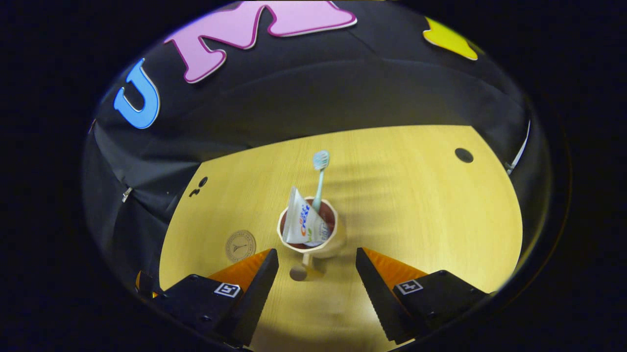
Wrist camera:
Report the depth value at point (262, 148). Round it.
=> 20 in
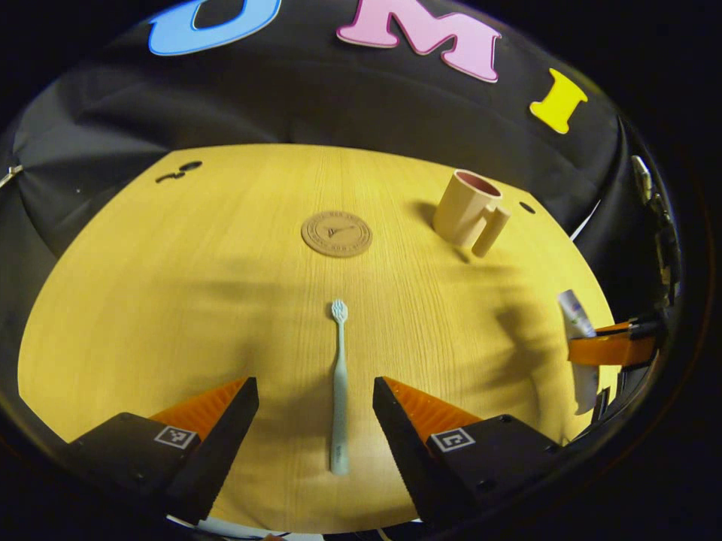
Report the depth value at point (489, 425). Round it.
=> 3 in
